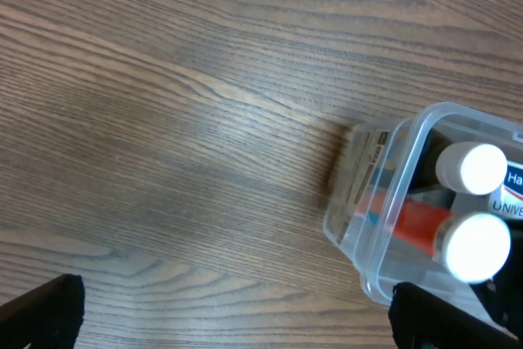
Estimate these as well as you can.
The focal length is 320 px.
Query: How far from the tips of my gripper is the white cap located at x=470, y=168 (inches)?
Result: Approximately 6.3 inches.
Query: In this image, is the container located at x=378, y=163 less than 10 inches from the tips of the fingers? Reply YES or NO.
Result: YES
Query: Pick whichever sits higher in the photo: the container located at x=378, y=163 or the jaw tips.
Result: The container located at x=378, y=163.
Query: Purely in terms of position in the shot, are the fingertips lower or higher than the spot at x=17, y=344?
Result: Higher.
